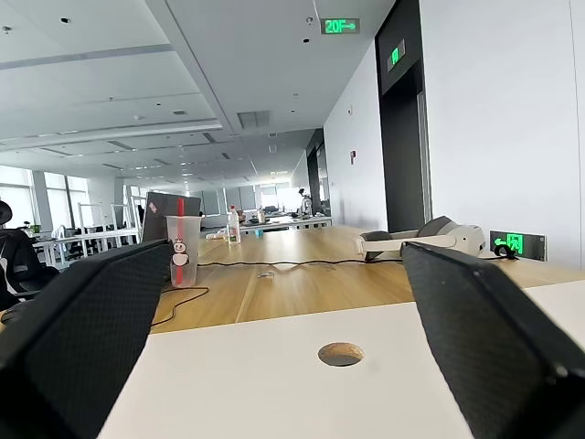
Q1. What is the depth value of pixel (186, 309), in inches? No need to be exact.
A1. 19 in

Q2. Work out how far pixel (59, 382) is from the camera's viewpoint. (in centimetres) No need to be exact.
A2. 5 cm

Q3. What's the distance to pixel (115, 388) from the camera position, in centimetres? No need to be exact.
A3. 6 cm

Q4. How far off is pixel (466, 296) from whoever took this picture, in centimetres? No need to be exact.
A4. 6 cm

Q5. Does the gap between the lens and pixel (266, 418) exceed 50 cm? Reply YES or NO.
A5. NO

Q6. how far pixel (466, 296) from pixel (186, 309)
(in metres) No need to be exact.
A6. 0.50 m

